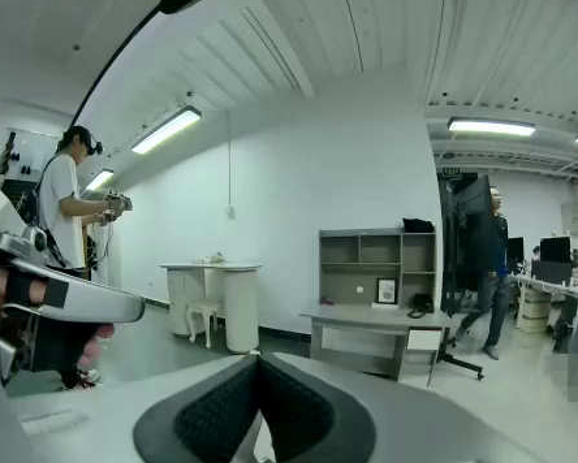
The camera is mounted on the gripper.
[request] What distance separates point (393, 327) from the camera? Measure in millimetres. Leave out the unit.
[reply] 1064
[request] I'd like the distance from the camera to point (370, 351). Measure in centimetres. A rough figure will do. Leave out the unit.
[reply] 141
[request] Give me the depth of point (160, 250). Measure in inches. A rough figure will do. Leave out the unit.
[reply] 99
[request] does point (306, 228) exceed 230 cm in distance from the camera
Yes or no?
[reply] no
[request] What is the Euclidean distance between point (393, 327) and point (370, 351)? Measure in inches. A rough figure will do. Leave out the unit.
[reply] 21
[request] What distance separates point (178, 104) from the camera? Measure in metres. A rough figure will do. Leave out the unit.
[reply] 1.95
